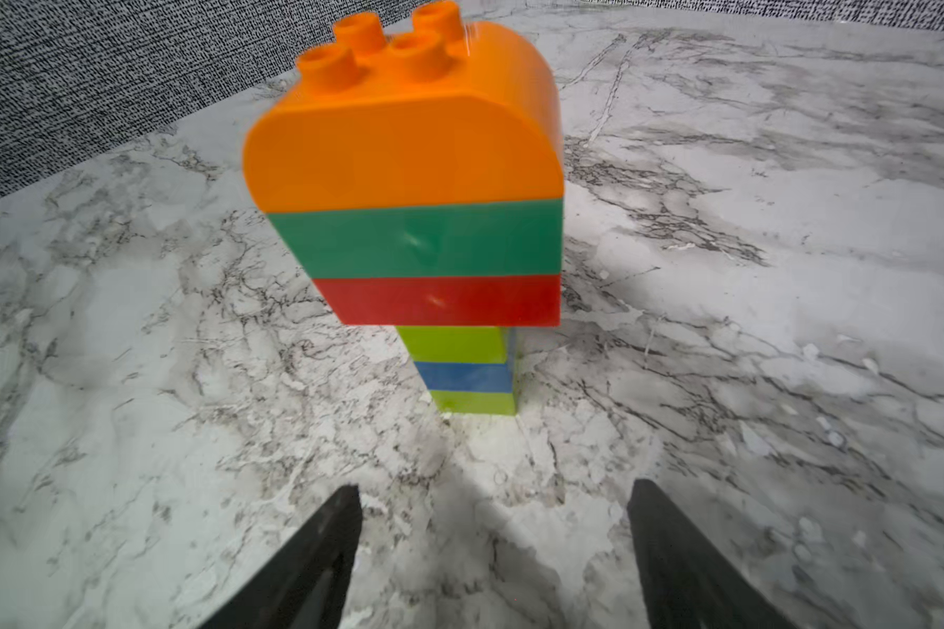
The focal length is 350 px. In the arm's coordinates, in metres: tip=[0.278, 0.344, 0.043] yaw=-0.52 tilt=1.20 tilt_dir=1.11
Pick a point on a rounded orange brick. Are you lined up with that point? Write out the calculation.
Rounded orange brick: at (405, 142)
Spot straight below the gripper: (507, 534)
Gap right in the picture ≈ -0.004 m
Gap up in the picture ≈ 0.032 m
Picture right, in the arm's axes = (cos(yaw), sin(yaw)) = (cos(-0.52), sin(-0.52)) = (0.868, -0.497)
Picture up, in the arm's axes = (-sin(yaw), cos(yaw)) = (0.497, 0.868)
Move = gap right * picture right + gap up * picture up = -0.004 * (0.868, -0.497) + 0.032 * (0.497, 0.868) = (0.012, 0.030) m
New position = tip + move = (0.278, 0.344) + (0.012, 0.030) = (0.290, 0.374) m
Distance to move = sqrt(0.012^2 + 0.030^2) = 0.032 m
Lined up (within 0.02 m)? 0.032 >= 0.02, so no
